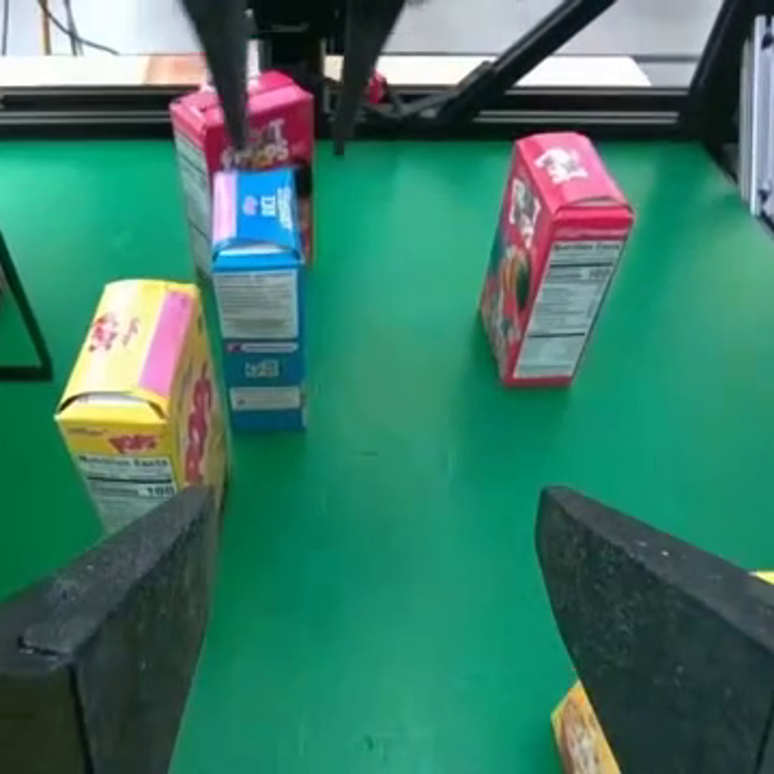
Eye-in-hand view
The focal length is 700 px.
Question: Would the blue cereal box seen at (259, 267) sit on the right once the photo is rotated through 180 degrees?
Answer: Yes

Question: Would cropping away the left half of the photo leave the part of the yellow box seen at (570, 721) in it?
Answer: Yes

